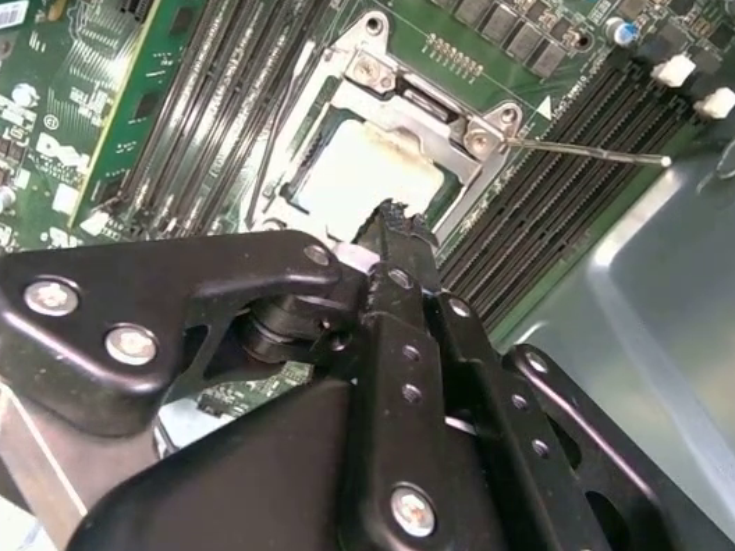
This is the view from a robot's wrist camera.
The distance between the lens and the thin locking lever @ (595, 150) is 20cm.
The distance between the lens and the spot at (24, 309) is 6cm.
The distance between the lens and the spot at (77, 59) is 18cm.
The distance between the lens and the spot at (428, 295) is 13cm.
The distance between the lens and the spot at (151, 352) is 7cm.
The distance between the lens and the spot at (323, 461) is 7cm.
